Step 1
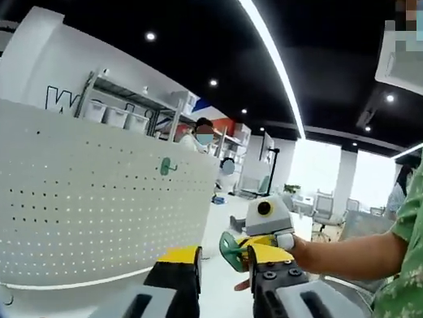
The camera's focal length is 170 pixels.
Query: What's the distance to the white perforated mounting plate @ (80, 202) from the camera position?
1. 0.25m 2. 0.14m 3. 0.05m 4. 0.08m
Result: 1. 0.25m
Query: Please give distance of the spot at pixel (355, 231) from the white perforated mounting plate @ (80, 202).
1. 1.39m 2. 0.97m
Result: 1. 1.39m
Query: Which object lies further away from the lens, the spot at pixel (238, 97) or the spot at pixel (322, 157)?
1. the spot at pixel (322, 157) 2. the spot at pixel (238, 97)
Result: 1. the spot at pixel (322, 157)
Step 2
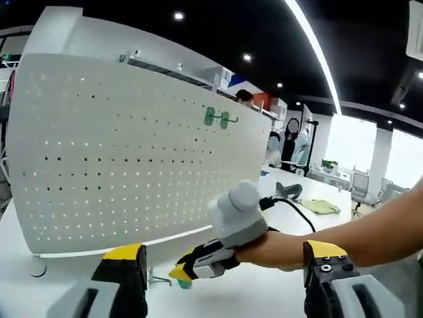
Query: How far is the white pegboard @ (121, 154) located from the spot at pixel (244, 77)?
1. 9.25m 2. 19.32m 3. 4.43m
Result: 3. 4.43m
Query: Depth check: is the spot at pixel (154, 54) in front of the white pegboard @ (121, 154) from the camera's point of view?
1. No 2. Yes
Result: 1. No
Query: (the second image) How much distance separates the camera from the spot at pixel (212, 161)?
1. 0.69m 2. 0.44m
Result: 2. 0.44m
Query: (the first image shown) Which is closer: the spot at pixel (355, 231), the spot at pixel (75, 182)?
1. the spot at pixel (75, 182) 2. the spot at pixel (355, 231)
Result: 1. the spot at pixel (75, 182)
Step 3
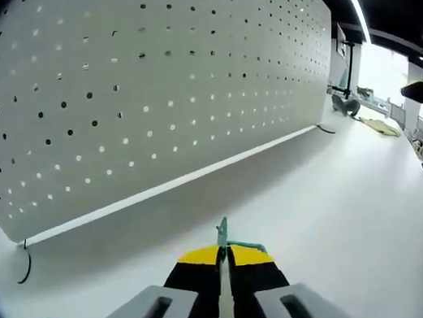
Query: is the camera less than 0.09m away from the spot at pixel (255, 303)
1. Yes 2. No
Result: 1. Yes
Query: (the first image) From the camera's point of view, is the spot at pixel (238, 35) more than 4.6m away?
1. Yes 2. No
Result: 2. No
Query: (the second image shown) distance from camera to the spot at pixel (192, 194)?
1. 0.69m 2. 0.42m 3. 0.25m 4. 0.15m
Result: 2. 0.42m
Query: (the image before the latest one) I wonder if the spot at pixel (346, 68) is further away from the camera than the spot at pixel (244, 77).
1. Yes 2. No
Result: 2. No
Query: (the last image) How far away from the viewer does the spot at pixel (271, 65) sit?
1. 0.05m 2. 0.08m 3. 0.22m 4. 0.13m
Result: 3. 0.22m
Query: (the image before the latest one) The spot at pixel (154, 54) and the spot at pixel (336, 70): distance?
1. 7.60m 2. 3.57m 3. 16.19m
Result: 2. 3.57m
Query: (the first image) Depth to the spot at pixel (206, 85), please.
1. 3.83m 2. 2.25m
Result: 1. 3.83m
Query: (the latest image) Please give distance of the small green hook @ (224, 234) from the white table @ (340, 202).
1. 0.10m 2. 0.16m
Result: 2. 0.16m
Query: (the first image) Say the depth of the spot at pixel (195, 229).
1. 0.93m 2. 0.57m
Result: 2. 0.57m
